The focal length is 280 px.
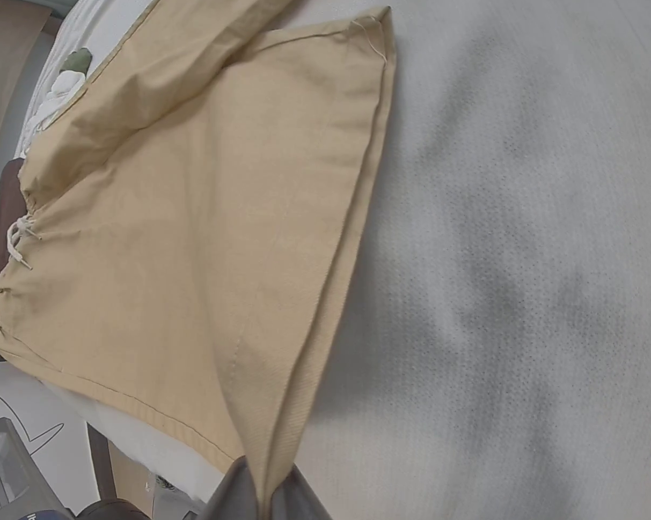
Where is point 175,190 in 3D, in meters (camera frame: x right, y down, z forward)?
(-0.103, -0.054, 0.180)

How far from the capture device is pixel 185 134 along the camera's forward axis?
0.607 feet

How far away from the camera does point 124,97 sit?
182 millimetres

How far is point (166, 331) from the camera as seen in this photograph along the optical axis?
0.532 ft

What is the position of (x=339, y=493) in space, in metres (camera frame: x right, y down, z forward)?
(0.013, 0.116, 0.112)

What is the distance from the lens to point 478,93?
0.368 ft

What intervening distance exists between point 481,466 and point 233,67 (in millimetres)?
261

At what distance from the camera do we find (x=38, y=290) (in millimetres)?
195

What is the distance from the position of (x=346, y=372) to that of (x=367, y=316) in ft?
0.091

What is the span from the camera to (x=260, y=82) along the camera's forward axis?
0.490ft

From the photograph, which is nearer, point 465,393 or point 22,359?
point 465,393

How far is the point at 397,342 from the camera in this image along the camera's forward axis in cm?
11.5

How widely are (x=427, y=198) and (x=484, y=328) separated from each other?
56 millimetres

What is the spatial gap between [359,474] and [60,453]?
140.0 cm

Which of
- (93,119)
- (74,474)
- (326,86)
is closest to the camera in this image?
(326,86)

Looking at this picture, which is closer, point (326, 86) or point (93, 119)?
point (326, 86)

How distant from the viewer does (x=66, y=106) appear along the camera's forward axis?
30.5cm

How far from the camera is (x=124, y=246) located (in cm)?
19.2

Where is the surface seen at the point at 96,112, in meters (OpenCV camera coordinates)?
(-0.194, -0.145, 0.187)

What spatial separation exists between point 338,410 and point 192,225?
0.452 feet

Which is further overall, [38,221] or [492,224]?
[38,221]

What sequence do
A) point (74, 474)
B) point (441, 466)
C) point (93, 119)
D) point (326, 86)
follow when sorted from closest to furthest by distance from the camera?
point (441, 466)
point (326, 86)
point (93, 119)
point (74, 474)
